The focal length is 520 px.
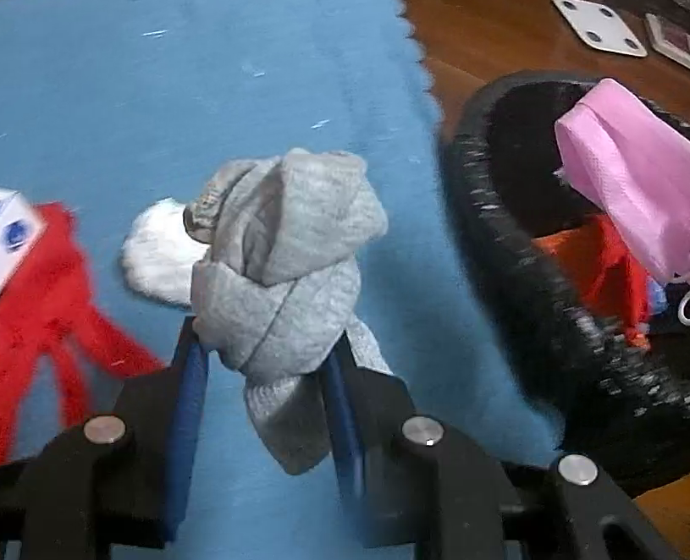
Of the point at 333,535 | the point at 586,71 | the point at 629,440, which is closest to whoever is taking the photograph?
the point at 333,535

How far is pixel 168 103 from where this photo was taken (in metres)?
0.347

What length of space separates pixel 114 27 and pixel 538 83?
37.8 cm

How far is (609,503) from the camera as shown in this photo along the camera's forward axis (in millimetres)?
63

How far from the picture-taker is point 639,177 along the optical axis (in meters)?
0.171

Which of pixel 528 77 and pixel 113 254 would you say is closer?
pixel 113 254

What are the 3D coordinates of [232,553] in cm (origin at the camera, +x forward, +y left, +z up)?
(21.9, 4.8, -13.2)

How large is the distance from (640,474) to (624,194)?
0.226 metres

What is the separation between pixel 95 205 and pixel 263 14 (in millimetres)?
241

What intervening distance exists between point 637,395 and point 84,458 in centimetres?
27.3

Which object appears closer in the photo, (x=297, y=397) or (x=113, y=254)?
(x=297, y=397)

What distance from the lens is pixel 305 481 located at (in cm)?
24.3

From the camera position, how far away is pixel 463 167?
328 mm

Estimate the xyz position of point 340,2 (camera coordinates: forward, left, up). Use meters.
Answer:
(0.445, -0.003, 0.262)

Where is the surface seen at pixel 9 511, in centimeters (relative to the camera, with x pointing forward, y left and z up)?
(5.7, 4.5, -3.5)

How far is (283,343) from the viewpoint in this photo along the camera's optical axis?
10.0 centimetres

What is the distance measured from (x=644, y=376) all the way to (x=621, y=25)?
178.4cm

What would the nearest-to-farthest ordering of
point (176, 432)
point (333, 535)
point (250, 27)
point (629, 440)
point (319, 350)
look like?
point (176, 432) → point (319, 350) → point (333, 535) → point (629, 440) → point (250, 27)

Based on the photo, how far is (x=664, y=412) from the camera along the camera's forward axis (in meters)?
0.248

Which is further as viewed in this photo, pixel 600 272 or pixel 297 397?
pixel 600 272

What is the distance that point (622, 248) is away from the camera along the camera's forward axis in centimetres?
41.7

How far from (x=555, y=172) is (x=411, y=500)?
1.537 ft

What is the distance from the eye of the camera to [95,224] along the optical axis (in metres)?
0.291
